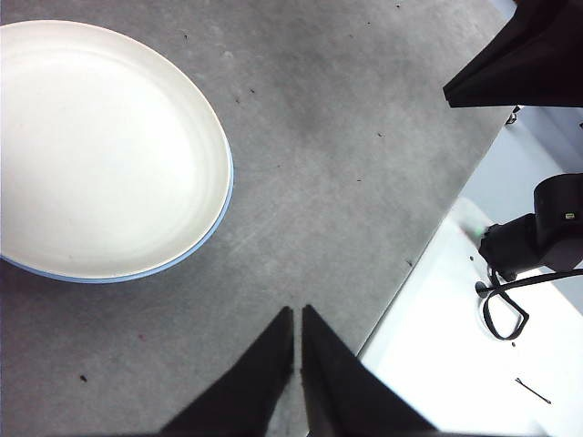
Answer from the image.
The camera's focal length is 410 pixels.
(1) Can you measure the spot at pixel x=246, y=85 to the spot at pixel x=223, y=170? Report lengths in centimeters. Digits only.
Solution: 15.6
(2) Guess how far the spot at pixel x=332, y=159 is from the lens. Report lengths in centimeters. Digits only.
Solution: 45.1
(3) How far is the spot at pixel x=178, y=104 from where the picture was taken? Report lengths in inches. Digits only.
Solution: 12.8
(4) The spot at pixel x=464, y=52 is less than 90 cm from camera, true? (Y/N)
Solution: Y.
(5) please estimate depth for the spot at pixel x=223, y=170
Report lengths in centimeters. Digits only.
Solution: 31.0
